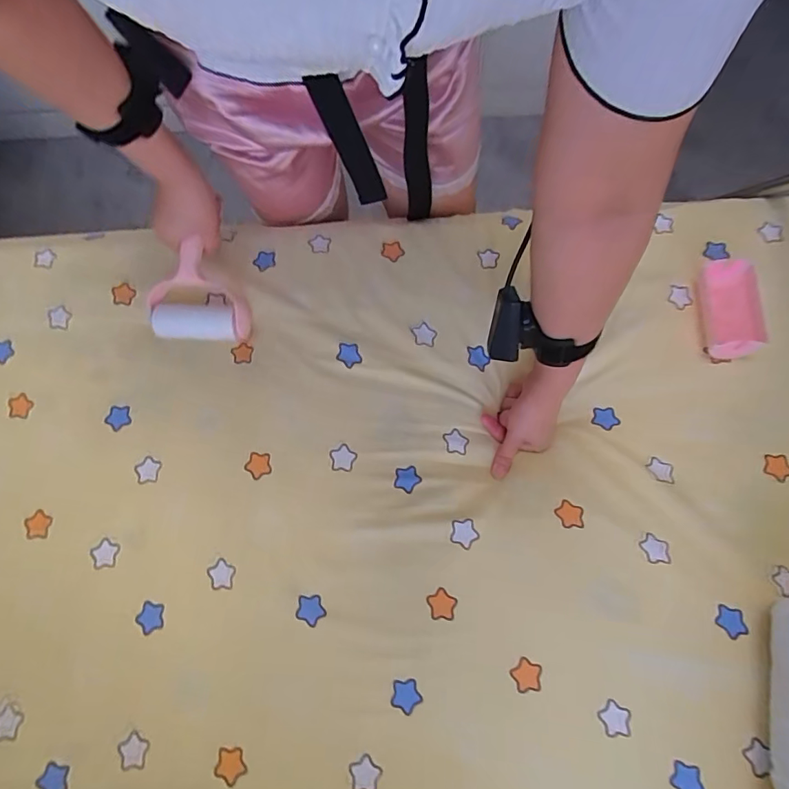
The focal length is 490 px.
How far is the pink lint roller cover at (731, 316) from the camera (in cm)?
57.1
